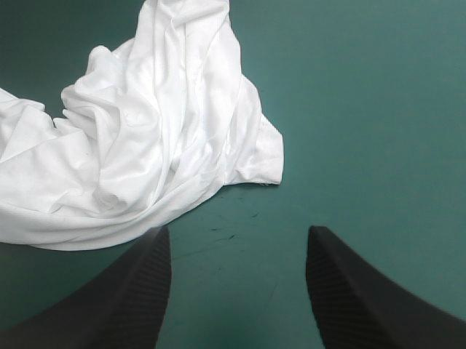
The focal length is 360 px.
Horizontally, the T-shirt near (x=139, y=145) is offset from the gripper to the left.
Looking down the gripper's axis, the fingertips are behind the T-shirt near (x=139, y=145) by 23.3 centimeters.
